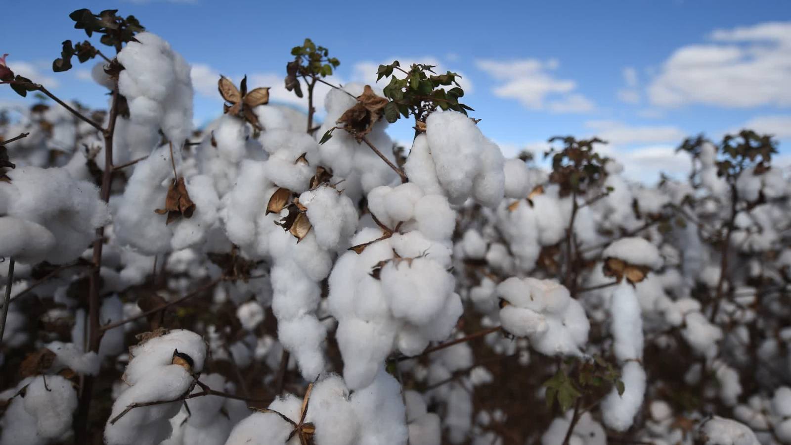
The length of the cotton boll at (156,86) is about 9 centimetres.
The 3D distance between the thin twig at (163,306) and the cotton boll at (156,86) comes to 17 centimetres.
Measured from the camera, the cotton boll at (156,86) is 48 centimetres away.
